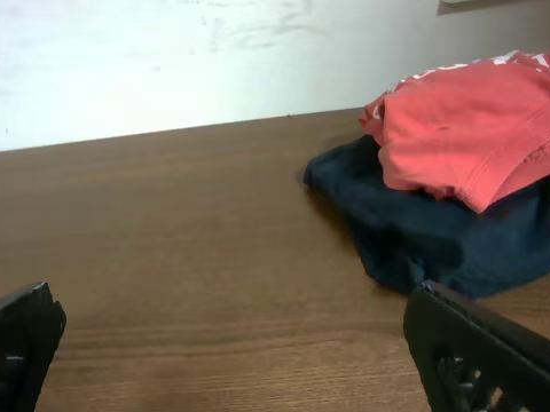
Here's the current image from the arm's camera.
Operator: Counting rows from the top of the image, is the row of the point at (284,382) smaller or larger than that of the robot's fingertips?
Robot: Larger.
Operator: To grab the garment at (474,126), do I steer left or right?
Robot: Right.
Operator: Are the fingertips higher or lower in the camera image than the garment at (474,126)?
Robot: Lower.
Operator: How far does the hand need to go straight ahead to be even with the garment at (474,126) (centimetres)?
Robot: Approx. 21.6 centimetres.
